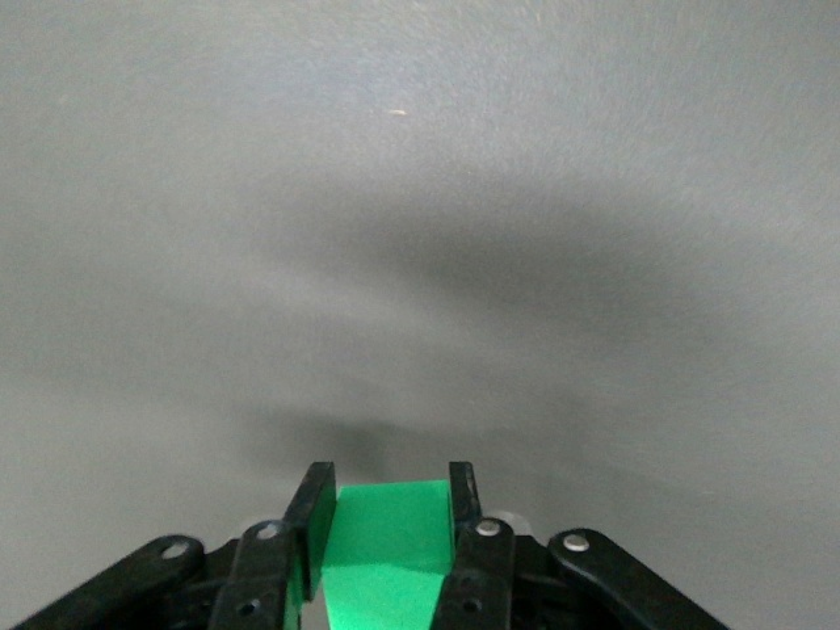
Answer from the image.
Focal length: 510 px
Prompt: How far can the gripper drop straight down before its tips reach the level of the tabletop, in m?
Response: 0.034 meters.

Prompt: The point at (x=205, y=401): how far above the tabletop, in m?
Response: 0.000 meters.

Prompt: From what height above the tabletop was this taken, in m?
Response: 0.164 meters.

